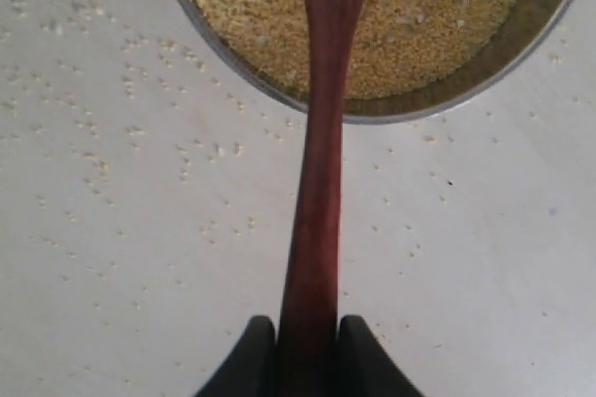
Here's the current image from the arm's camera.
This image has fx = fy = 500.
Prompt: What left-right and up-down translation of the end effector aligns it with the bowl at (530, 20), leaving depth alone, in centimeters?
Response: 7.6 cm right, 7.6 cm up

Prompt: Up or down in the image to point at the wooden spoon?
Response: up

Prompt: From this vantage point, how far off is the bowl, in centimeters?
Response: 16.8 cm

